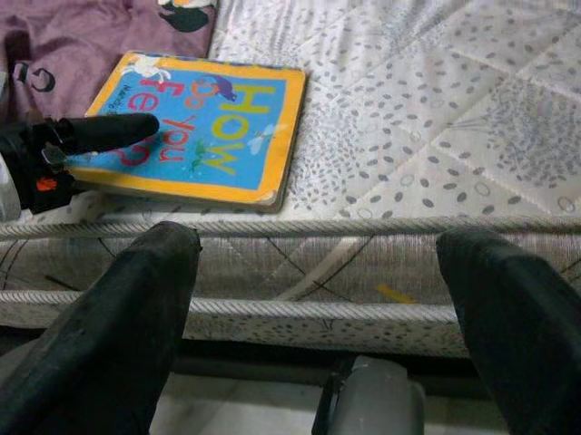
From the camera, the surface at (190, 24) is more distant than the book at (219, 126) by 108 mm.
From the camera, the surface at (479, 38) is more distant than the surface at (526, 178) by 92 mm.
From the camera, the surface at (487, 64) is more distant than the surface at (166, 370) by 244 mm.
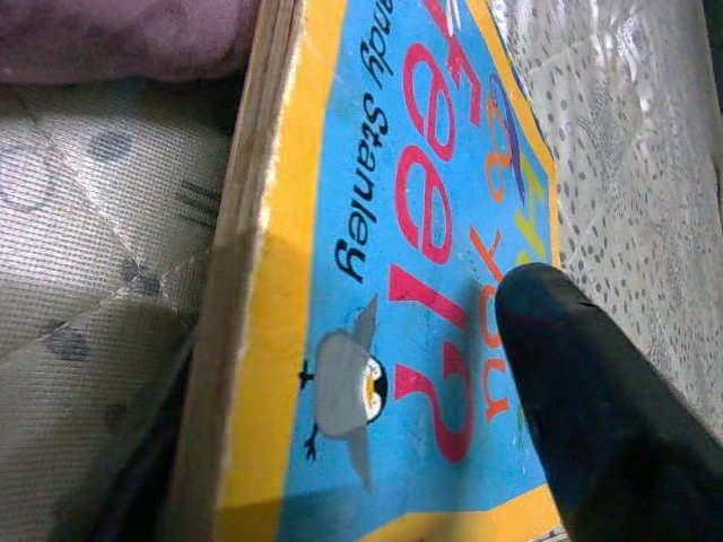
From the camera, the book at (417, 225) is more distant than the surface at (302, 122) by 30 mm.
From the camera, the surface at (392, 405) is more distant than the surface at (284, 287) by 20 mm.
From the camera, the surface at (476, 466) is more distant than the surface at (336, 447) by 40 mm.
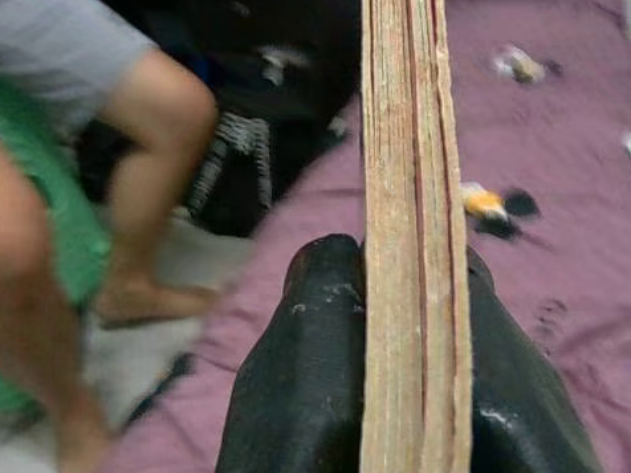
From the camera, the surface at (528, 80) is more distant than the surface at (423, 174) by 917 mm.
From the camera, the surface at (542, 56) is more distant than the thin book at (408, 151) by 958 mm.
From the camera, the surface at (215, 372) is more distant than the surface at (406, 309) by 434 mm.
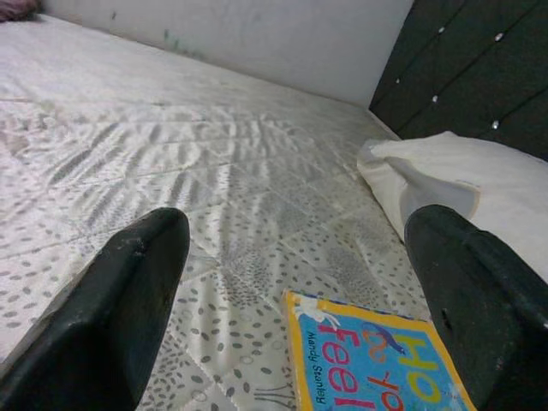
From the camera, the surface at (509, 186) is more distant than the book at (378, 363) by 128 mm.
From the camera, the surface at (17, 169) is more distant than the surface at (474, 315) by 362 mm.
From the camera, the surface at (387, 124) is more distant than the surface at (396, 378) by 952 mm.
